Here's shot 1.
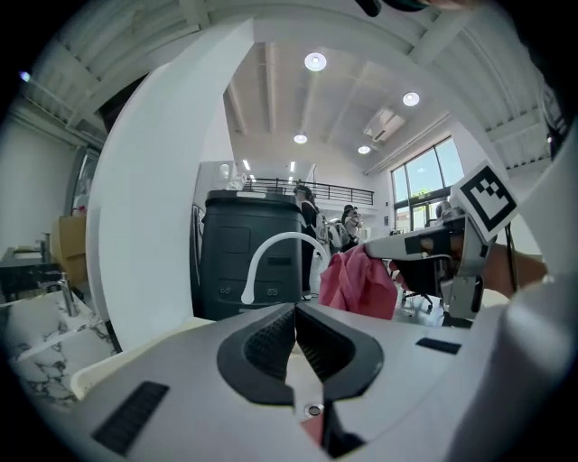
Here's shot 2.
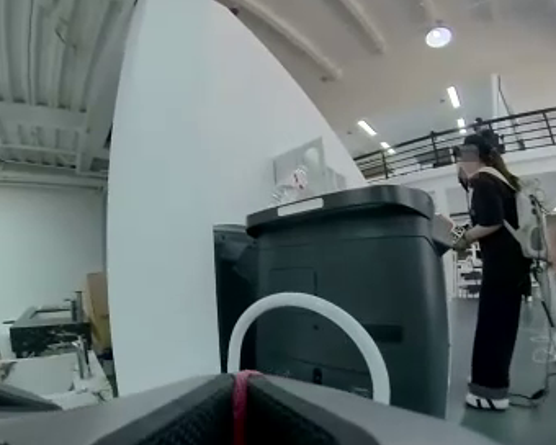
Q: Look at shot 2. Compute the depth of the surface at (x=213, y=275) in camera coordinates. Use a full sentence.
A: The depth of the surface at (x=213, y=275) is 616 millimeters.
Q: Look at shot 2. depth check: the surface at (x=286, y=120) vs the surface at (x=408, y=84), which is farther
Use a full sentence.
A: Of the pair the surface at (x=286, y=120) and the surface at (x=408, y=84), the one farther out is the surface at (x=408, y=84).
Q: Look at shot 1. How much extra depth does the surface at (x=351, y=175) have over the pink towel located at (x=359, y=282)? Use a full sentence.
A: Measured from the camera, the surface at (x=351, y=175) sits behind the pink towel located at (x=359, y=282) by 5606 millimeters.
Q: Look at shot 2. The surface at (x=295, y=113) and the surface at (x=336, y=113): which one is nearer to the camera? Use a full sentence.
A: Of the surface at (x=295, y=113) and the surface at (x=336, y=113), the camera is closer to the surface at (x=295, y=113).
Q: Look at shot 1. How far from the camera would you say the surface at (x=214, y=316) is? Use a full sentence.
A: The image puts the surface at (x=214, y=316) at a depth of 587 millimeters.
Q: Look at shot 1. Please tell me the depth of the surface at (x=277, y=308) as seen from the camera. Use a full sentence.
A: The surface at (x=277, y=308) sits 95 millimeters from the camera.
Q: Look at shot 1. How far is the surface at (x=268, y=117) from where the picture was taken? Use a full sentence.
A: Measured from the camera, the surface at (x=268, y=117) is 4334 millimeters away.
